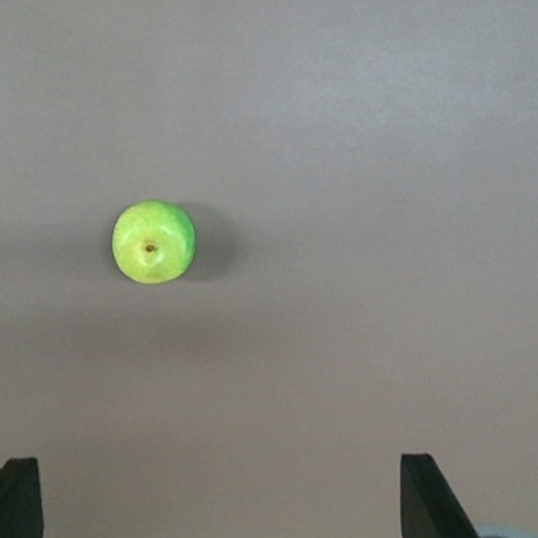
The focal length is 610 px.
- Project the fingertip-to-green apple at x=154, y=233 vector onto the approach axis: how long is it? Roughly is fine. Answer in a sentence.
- Along where the gripper points, the separation between its tips and the green apple at x=154, y=233 is 17 inches.
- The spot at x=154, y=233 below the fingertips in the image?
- No.
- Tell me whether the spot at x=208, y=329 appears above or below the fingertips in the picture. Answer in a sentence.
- The spot at x=208, y=329 appears above the fingertips in the picture.
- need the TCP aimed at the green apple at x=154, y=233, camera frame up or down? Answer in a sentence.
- In the camera picture, the jaws need to travel toward the green apple at x=154, y=233 by going up.
